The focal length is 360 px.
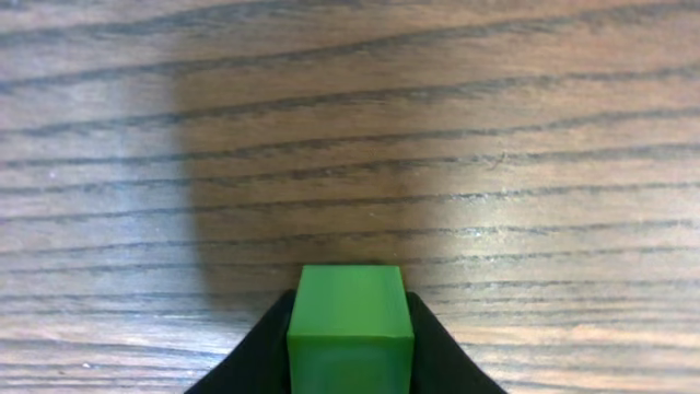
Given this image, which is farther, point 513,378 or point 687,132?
point 513,378

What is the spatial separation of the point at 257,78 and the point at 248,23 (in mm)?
12

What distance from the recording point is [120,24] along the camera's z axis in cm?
8.3

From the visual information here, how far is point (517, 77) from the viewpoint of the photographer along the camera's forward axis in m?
0.086

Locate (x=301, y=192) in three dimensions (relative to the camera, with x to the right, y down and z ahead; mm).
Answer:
(-12, -2, 95)

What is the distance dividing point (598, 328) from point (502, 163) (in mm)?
64

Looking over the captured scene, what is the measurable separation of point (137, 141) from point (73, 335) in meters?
0.068

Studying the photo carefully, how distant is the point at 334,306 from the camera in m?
0.082

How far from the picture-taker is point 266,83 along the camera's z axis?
0.087 meters

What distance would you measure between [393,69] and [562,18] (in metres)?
0.040

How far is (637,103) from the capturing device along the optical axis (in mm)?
88

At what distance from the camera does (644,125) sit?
0.090 meters

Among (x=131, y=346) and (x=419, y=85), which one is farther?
(x=131, y=346)

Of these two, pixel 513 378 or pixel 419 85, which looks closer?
pixel 419 85

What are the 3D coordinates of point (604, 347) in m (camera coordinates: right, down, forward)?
(0.081, 0.046, 0.113)

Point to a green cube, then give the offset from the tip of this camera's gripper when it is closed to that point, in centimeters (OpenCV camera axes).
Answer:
(350, 317), offset (0.0, -0.4, -2.0)

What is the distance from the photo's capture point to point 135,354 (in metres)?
0.112

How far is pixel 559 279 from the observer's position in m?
0.104
